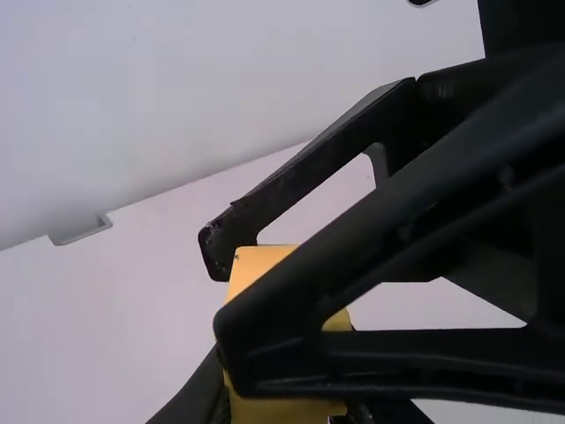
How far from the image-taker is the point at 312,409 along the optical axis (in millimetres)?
69

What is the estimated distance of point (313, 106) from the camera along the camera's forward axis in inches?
27.07

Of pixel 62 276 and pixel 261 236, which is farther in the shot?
pixel 261 236

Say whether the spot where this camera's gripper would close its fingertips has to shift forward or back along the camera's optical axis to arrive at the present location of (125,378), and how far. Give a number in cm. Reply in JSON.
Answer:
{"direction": "forward", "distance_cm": 18.4}

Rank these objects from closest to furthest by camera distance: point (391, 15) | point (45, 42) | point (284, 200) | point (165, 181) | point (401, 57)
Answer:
point (284, 200), point (45, 42), point (165, 181), point (391, 15), point (401, 57)

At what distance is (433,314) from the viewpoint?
367mm

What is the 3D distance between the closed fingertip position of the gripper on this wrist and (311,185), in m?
0.044

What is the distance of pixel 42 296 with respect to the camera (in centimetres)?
33.3

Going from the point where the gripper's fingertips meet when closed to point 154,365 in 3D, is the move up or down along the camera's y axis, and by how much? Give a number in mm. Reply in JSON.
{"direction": "down", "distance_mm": 93}

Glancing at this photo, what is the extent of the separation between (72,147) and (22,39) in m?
0.117

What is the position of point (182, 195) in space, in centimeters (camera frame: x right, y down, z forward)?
(-15.6, -2.8, 49.8)

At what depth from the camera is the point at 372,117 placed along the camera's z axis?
0.336 feet

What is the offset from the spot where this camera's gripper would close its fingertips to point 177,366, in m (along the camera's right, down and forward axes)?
(-0.096, 0.094, 0.197)

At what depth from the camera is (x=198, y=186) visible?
20.58 inches

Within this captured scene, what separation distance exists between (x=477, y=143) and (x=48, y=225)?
49.6 centimetres

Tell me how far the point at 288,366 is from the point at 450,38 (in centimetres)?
88.7

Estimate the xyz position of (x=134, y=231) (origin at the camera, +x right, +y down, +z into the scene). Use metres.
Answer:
(-0.192, 0.020, 0.425)

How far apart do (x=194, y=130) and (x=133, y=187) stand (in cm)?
12.1

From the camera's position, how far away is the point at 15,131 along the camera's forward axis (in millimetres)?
354

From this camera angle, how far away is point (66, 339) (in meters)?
0.300

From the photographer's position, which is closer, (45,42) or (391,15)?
(45,42)

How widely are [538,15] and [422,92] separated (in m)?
0.034

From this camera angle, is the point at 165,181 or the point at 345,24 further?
the point at 345,24

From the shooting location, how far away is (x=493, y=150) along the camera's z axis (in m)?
0.048

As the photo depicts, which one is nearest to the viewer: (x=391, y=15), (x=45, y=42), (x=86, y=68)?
(x=45, y=42)

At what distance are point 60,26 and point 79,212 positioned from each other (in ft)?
0.709

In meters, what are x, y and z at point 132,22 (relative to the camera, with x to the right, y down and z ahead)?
(-0.177, -0.217, 0.384)
